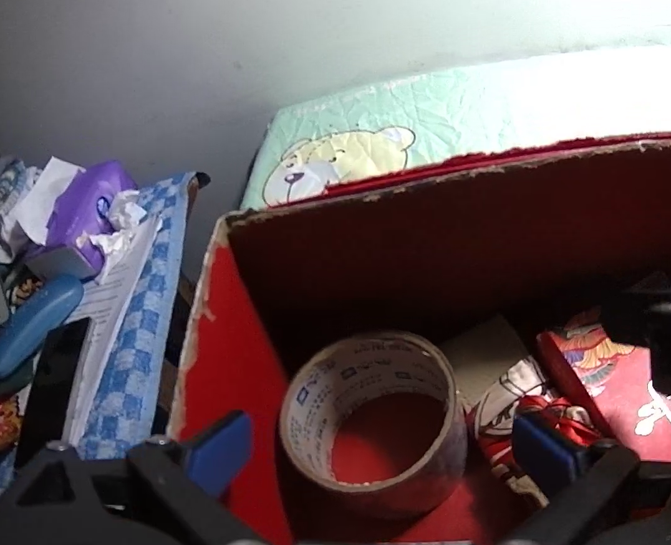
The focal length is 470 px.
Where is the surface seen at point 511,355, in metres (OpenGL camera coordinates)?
(0.091, -0.043, -0.227)

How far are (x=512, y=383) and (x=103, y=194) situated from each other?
51.0 centimetres

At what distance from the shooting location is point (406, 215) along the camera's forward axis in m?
0.201

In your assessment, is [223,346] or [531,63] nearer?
[223,346]

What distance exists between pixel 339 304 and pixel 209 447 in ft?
0.473

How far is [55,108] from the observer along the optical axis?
58.5 cm

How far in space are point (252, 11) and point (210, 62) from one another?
9.1cm

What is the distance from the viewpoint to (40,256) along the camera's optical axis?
474 mm

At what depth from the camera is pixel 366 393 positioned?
0.868 ft

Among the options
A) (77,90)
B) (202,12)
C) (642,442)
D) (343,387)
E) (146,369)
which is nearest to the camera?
(642,442)

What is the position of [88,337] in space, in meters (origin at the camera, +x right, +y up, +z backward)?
(-0.253, -0.061, -0.422)

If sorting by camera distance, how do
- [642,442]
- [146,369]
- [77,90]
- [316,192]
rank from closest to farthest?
[642,442]
[146,369]
[316,192]
[77,90]

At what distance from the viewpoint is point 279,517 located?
0.196 meters

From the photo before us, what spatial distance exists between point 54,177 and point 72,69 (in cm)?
16.5

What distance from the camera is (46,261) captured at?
480 millimetres

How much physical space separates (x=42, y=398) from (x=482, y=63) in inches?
24.77

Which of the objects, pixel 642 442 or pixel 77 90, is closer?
pixel 642 442

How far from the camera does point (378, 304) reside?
24.6 centimetres

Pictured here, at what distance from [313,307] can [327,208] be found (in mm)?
68

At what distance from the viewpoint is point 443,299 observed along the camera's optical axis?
0.243 meters

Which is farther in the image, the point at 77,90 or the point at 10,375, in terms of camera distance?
the point at 77,90

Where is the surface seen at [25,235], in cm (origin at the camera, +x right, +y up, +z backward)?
(-37.3, 5.0, -46.4)

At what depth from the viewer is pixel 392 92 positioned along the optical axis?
532mm
